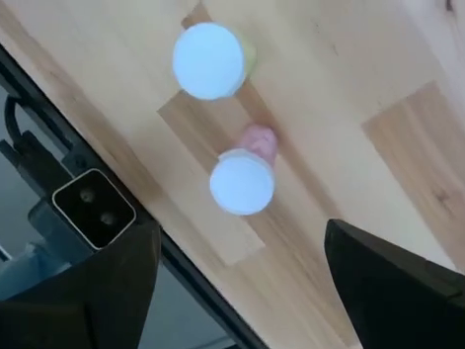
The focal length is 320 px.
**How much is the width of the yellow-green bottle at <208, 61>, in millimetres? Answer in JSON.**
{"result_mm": 27}

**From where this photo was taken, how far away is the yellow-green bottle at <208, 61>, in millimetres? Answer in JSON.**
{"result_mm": 111}

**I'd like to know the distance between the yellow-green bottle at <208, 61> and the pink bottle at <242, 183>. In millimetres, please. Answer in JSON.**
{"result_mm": 47}

